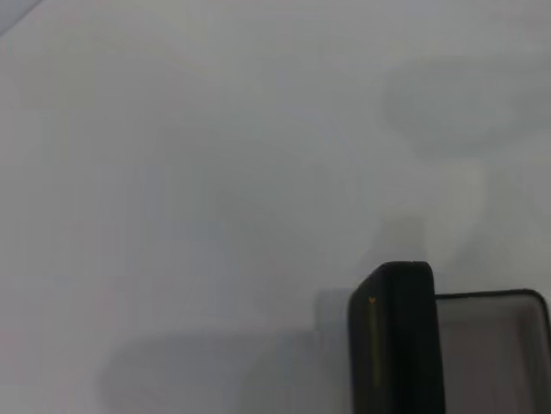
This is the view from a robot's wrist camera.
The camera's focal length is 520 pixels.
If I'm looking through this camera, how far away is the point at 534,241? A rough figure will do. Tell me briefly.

The camera is 255 millimeters from the point at 534,241.

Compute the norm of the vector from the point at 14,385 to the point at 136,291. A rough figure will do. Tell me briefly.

The distance is about 77 millimeters.

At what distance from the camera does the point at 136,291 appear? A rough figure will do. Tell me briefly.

The point at 136,291 sits about 279 millimeters away.

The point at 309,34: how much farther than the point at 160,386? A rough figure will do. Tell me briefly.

It's 60 millimeters farther away.

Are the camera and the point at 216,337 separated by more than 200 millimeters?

yes

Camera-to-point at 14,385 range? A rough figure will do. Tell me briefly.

Roughly 272 millimeters.

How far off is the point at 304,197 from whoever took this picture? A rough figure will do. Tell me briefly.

282 millimeters or so.

